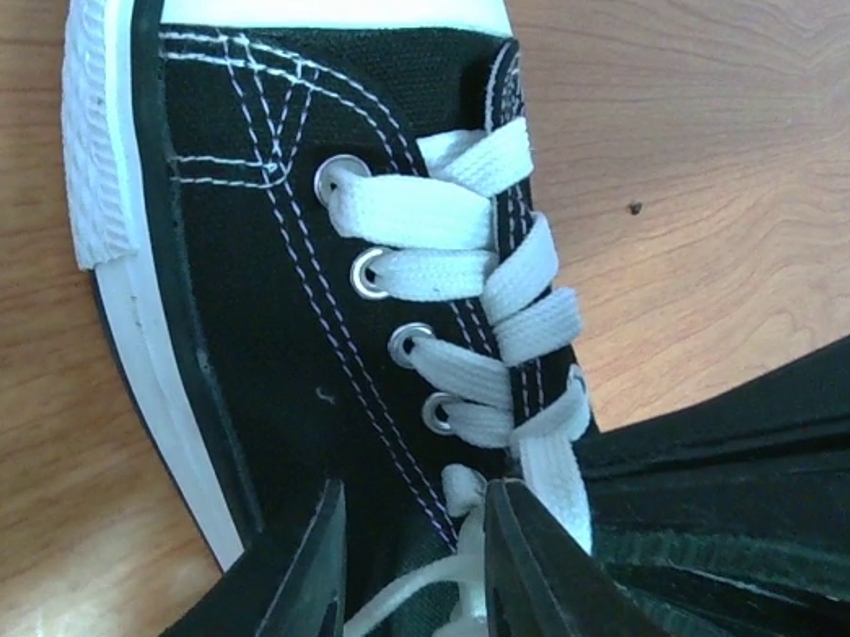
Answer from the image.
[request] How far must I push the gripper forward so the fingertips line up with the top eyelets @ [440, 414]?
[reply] 2.8 cm
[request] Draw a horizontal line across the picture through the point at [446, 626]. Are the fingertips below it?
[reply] no
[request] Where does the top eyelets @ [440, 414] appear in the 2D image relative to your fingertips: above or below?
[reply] above
